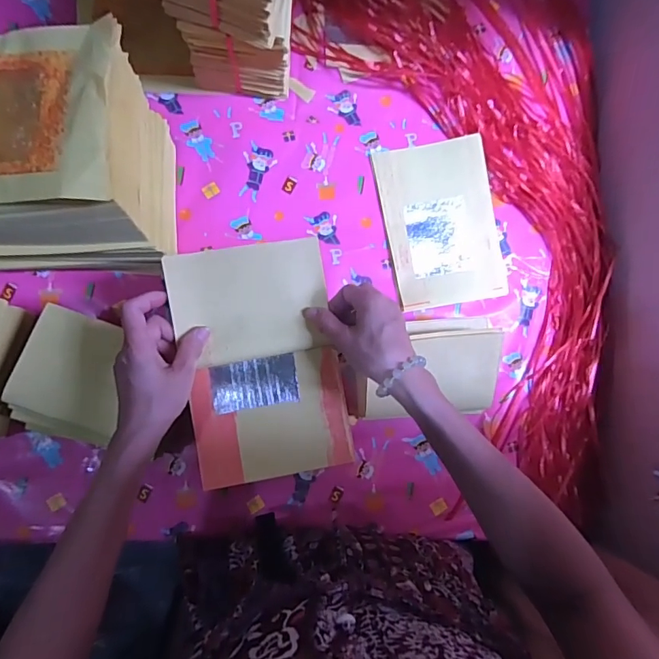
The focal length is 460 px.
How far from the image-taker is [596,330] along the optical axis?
2.071ft

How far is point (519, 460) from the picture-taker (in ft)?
2.112

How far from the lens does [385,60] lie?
25.80 inches

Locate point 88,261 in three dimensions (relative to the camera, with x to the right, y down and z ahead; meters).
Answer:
(-0.288, -0.081, 0.551)

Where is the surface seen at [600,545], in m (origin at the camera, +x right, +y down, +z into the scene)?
(0.343, 0.274, 0.584)

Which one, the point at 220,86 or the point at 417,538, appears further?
the point at 220,86

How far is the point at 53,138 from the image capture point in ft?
1.279

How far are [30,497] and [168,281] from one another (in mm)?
362

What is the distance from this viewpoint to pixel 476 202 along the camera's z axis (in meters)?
0.661

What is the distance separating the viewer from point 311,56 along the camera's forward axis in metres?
0.655

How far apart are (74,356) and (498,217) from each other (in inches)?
22.90

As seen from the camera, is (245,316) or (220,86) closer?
(245,316)

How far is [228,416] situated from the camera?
1.541 ft

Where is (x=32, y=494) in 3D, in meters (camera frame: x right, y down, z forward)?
(-0.374, 0.208, 0.582)

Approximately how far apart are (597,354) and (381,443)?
318mm

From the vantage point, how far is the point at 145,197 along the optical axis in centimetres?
49.6

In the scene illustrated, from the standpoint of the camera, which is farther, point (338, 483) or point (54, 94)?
point (338, 483)

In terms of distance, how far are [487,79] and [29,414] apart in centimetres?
73.1

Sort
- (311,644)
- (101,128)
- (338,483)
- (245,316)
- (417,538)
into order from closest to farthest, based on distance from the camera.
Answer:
(311,644), (101,128), (245,316), (417,538), (338,483)

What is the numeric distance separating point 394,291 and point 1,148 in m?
0.459

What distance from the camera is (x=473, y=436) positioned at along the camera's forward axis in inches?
15.80

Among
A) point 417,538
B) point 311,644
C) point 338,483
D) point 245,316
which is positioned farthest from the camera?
point 338,483

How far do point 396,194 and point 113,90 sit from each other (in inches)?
15.18
